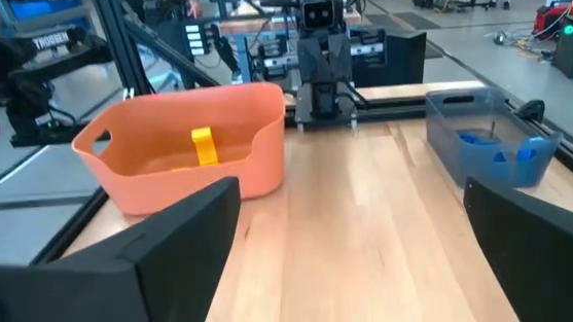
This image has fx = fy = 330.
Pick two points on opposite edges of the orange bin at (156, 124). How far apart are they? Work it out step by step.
True size ≈ 24.5 cm
Edge pixels: (86, 164), (282, 133)
Apparent size = √((282 - 86)² + (164 - 133)²) = 198 px
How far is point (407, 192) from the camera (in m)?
0.478
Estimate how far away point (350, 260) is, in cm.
37.9
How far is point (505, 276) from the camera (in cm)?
8.7
